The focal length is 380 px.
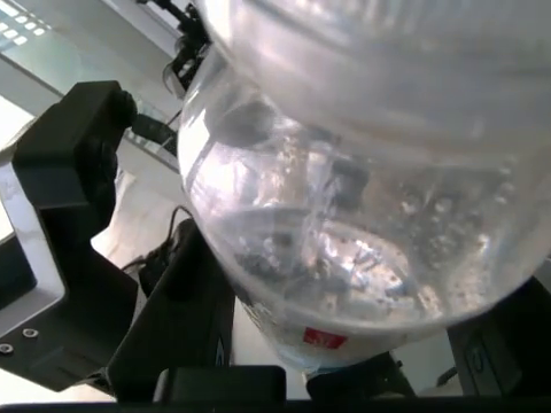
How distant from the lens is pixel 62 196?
15.7cm

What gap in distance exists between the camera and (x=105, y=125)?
183 mm

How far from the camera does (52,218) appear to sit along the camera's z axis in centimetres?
18.7

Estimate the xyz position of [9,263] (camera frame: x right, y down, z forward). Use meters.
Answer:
(-0.145, 0.031, 0.213)

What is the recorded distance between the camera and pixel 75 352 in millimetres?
246

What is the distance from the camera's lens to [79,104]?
189 millimetres

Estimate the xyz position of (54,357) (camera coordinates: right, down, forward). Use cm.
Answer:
(-14.0, 9.6, 24.6)

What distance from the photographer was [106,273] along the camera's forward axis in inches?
9.58

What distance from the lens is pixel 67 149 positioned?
5.96 inches

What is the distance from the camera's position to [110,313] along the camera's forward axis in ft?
0.80

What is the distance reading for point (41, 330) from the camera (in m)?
0.23

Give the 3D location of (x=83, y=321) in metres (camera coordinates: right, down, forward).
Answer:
(-0.116, 0.070, 0.234)

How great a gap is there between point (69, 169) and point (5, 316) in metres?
0.12
